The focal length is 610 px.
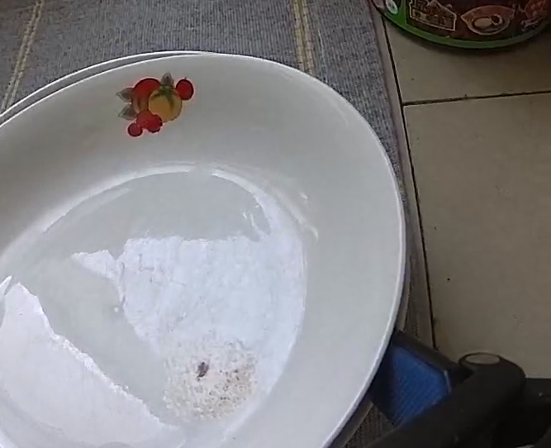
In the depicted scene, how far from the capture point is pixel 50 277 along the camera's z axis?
0.195m

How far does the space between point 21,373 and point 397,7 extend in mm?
206

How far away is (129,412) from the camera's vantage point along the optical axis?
6.57 inches

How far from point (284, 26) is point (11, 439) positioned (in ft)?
0.686

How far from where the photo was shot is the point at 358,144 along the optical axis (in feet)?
0.535

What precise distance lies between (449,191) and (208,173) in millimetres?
90

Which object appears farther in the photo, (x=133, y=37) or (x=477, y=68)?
(x=133, y=37)

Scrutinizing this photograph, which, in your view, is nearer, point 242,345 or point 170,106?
point 242,345

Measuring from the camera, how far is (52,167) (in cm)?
20.8

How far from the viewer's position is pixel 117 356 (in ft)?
0.585

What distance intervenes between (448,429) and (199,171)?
0.470ft

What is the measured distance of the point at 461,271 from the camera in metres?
0.206

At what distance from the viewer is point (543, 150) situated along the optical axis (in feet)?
0.737

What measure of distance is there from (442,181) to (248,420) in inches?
4.68

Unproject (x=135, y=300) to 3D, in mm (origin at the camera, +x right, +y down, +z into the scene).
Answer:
(-43, 24, 188)

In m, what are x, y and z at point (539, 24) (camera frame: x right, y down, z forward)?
(0.119, -0.083, 0.242)

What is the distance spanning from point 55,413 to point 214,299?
58mm

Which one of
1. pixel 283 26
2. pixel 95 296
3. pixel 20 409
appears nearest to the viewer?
pixel 20 409

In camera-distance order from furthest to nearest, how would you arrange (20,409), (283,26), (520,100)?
(283,26) > (520,100) > (20,409)

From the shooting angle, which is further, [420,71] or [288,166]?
[420,71]

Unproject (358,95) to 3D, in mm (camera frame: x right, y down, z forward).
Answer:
(35, -52, 248)

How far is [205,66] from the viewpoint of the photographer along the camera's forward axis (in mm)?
193

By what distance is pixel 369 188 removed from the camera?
15.8cm
